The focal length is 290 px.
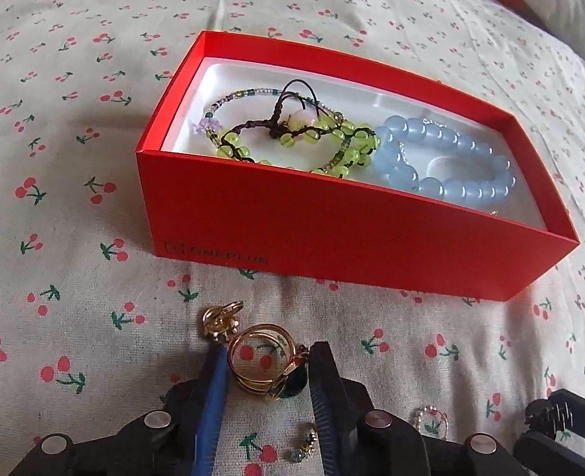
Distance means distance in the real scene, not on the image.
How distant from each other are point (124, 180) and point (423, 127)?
0.142 metres

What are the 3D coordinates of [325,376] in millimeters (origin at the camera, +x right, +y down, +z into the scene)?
(10, 41, 95)

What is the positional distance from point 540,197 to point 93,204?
0.707 ft

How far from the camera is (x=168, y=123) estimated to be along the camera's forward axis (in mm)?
112

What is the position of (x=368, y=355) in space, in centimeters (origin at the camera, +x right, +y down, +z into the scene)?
(3.2, 4.7, 13.2)

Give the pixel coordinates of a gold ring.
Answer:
[260, 360]

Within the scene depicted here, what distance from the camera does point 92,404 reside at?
3.78 inches

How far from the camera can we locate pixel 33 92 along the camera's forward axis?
6.54 inches

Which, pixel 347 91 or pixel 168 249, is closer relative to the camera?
pixel 168 249

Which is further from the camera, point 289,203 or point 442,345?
point 442,345

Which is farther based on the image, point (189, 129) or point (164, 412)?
point (189, 129)

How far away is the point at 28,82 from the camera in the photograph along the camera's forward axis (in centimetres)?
17.1

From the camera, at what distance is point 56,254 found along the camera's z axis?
0.118 m

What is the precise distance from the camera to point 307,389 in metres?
0.120

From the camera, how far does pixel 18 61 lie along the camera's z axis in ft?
0.598

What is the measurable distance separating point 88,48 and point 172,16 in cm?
7.7

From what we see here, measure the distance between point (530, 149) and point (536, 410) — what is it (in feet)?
0.439

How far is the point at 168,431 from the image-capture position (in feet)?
0.228
